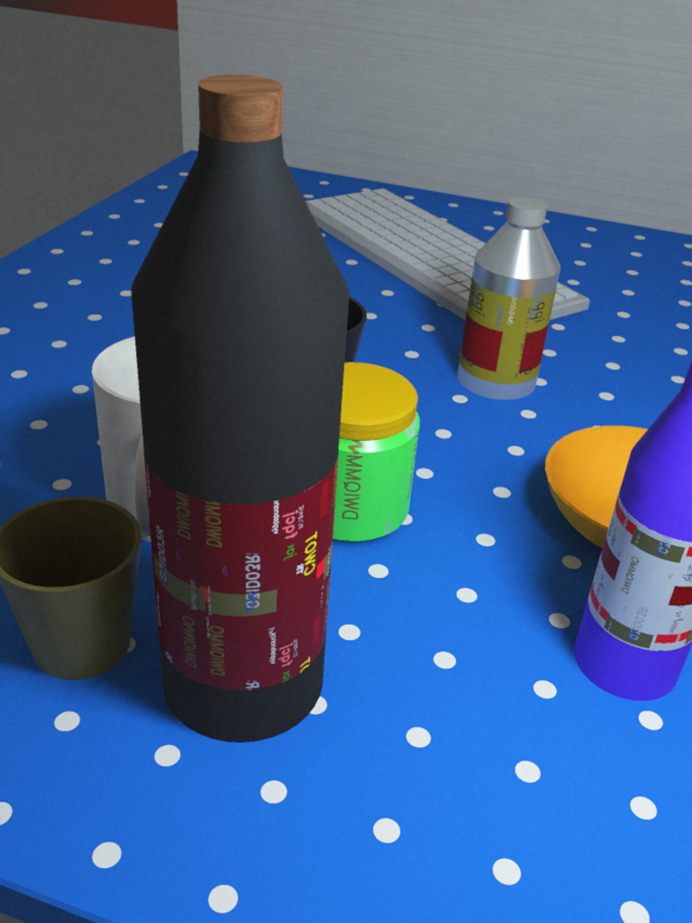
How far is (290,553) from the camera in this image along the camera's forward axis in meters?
0.406

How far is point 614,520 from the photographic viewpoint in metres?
0.476

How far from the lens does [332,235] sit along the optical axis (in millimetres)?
1041

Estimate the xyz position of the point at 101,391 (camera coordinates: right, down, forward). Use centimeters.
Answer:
(-14.6, -4.2, 54.7)

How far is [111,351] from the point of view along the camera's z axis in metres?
0.584

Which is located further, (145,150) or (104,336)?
(145,150)

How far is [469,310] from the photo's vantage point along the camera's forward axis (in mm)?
752

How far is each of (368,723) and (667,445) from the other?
20.9 centimetres

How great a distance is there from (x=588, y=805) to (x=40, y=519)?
32.2 centimetres

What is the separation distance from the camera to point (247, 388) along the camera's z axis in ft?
1.146

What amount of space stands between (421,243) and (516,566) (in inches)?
19.93

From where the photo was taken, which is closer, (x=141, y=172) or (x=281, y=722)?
(x=281, y=722)

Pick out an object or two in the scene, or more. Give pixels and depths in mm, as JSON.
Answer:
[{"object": "cup", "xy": [66, 557], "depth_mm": 517}]

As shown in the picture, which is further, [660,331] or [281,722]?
[660,331]

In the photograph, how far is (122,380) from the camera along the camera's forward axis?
60.4cm

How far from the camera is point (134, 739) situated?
1.535ft

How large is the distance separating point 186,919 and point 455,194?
987 millimetres

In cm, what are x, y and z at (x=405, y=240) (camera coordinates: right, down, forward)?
(6.6, -24.4, 100.7)
